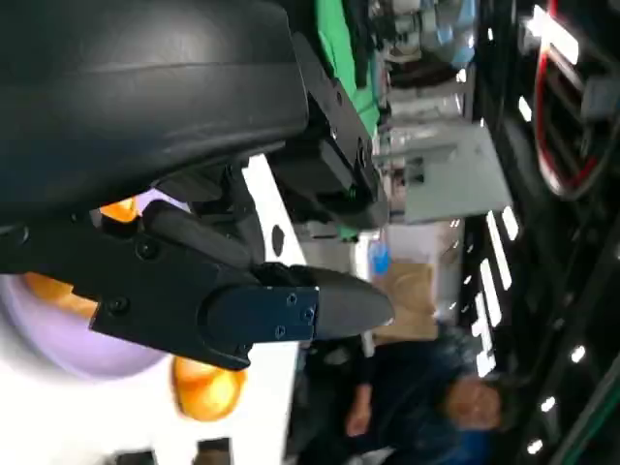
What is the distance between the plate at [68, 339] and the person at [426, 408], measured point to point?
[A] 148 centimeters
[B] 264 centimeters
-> [A]
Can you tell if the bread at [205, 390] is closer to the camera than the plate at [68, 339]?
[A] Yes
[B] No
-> [B]
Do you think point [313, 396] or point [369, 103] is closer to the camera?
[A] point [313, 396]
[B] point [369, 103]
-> [B]
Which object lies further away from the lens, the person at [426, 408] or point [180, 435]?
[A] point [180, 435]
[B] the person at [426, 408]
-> [B]
